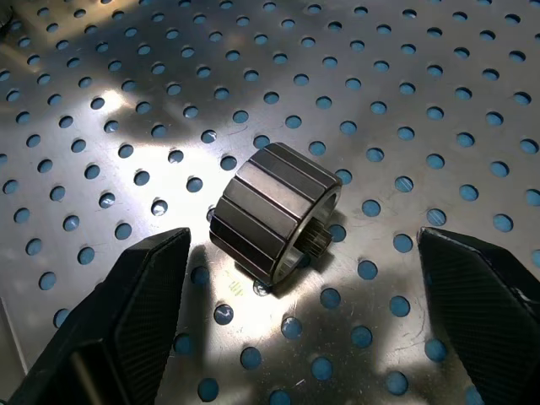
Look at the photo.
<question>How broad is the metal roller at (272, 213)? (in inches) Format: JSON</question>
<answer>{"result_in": 1.3}</answer>
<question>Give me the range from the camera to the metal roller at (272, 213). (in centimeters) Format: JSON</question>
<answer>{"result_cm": 8.4}</answer>
